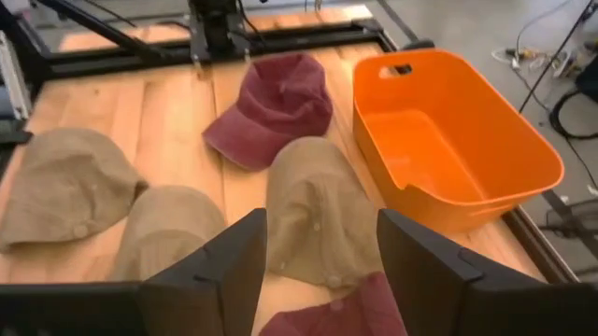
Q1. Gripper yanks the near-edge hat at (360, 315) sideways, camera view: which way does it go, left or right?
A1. left

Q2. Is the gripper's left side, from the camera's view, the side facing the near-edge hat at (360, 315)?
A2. no

